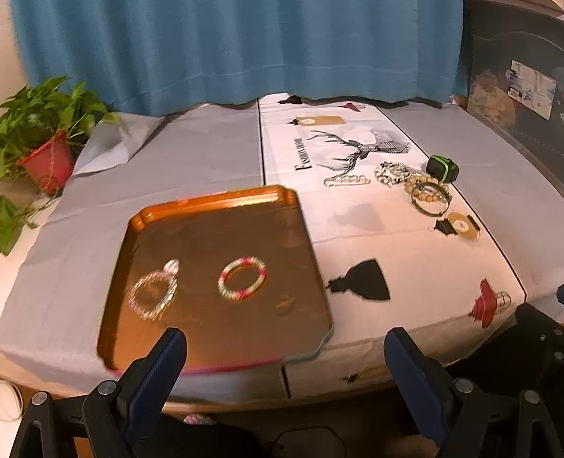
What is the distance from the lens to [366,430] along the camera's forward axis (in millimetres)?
543

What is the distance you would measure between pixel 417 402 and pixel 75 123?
2.477ft

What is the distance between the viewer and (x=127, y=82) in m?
0.575

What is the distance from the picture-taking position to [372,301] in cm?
26.4

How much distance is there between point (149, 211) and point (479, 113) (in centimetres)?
95.0

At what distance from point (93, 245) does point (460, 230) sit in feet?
1.849

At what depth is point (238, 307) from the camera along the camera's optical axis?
0.272 meters

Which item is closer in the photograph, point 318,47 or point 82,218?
point 82,218

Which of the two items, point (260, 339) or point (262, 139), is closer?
point (260, 339)

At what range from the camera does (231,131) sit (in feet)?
1.976

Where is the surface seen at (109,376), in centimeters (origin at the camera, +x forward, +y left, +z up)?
(23.1, 20.2, -16.4)

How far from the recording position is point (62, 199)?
0.497m

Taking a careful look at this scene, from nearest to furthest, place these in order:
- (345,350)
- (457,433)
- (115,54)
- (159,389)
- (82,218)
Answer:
(457,433)
(159,389)
(345,350)
(82,218)
(115,54)

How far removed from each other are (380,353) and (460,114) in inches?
31.93

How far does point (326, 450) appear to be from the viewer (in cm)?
51.5

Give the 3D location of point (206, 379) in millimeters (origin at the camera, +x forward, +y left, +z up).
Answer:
(243, 79, -156)

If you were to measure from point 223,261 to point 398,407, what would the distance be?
646mm

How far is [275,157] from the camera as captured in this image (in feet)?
1.604

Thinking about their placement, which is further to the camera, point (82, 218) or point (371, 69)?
point (371, 69)

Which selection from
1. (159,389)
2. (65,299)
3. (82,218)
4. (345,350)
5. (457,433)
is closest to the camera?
(457,433)

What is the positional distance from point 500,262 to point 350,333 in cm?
24.4

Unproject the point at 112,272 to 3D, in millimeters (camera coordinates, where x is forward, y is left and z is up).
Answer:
(319, 235, -55)

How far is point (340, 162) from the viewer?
0.461 metres
